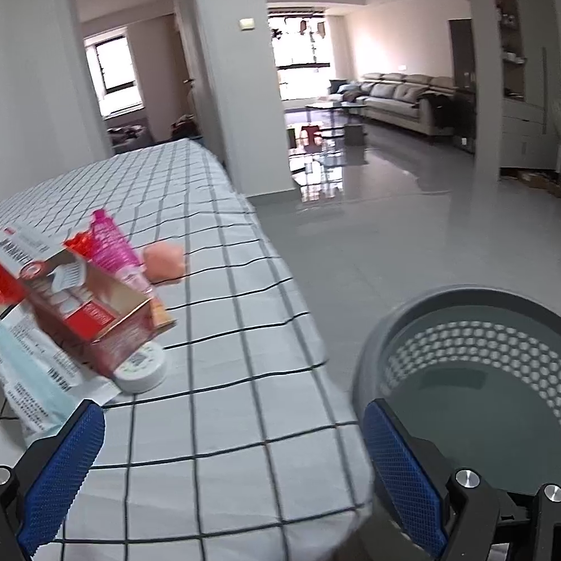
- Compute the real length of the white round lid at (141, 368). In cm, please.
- 3.9 cm.
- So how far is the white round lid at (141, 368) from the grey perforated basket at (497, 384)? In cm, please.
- 37.0 cm.
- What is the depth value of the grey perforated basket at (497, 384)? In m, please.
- 0.303 m.
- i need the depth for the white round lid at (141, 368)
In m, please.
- 0.222 m.
